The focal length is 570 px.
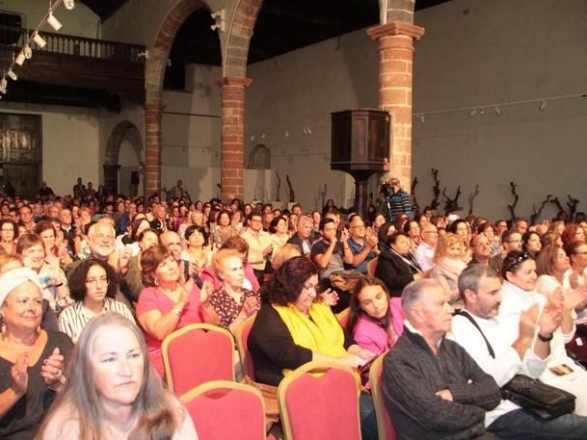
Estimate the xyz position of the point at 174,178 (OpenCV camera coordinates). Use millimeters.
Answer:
(-4221, -1475, 20043)

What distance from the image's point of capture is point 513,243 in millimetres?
5618

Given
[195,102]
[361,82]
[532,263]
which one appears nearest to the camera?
[532,263]

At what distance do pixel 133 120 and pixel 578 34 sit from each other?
1343cm

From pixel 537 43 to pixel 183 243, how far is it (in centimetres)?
972

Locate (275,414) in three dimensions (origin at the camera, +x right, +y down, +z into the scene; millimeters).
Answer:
(-90, 957, 2779)

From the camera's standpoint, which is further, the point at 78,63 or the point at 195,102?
the point at 195,102

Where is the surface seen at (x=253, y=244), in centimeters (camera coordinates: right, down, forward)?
(-48, 29, 682)

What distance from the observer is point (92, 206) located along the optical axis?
40.5 feet

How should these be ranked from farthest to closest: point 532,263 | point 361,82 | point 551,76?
point 361,82 > point 551,76 > point 532,263

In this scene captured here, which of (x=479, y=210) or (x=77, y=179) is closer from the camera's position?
(x=479, y=210)

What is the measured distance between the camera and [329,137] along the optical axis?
17237 mm

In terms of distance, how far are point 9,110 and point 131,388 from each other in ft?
68.0

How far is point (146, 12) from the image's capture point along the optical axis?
17.1 meters

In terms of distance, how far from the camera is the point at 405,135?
8.94m

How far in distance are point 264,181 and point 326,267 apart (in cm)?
1419

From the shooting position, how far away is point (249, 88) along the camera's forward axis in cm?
2145

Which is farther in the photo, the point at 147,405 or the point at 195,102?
the point at 195,102

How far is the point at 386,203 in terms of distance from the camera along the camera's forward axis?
862 cm

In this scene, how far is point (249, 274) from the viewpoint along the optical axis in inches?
194

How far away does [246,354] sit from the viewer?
10.6 ft

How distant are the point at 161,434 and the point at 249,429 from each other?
1.68 ft

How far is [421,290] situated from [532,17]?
1162 centimetres
